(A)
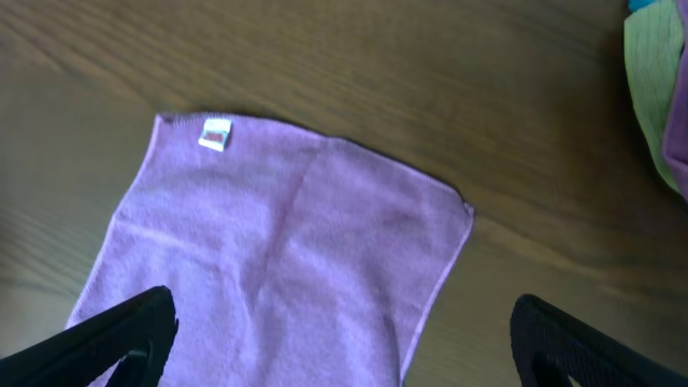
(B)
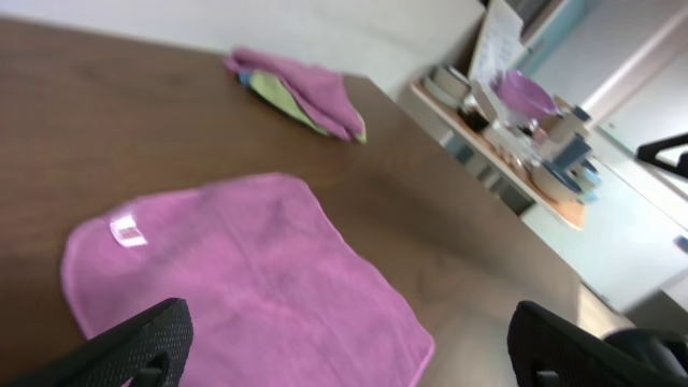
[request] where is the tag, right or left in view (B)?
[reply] Left
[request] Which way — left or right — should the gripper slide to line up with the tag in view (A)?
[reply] Left
